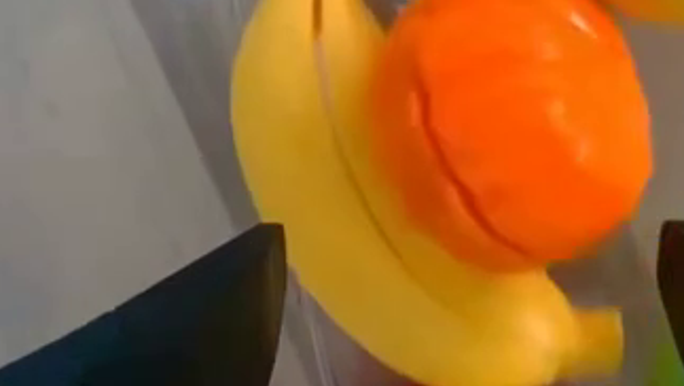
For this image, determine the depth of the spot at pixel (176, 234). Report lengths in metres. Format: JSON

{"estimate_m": 0.178}

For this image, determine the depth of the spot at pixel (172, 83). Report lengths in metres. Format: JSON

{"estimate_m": 0.166}

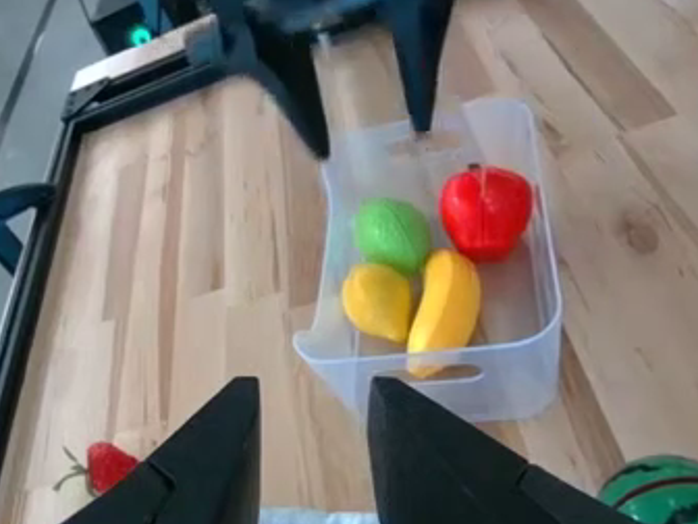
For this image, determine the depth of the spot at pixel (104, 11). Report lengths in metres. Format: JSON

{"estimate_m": 2.136}

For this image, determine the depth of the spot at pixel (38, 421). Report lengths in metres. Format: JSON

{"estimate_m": 0.506}

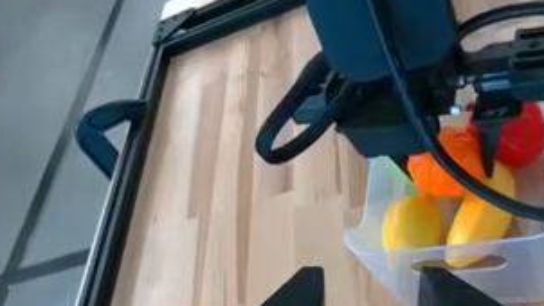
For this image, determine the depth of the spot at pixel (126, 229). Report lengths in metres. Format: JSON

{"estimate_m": 0.612}

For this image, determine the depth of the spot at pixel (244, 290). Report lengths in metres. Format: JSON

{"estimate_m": 0.479}

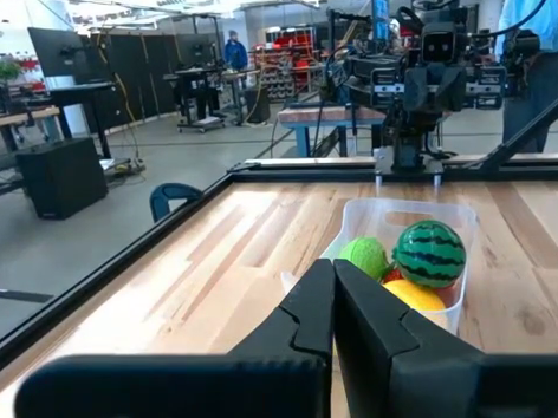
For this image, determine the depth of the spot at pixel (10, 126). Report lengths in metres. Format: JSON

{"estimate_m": 3.362}

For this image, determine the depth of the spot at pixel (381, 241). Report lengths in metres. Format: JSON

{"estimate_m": 0.446}

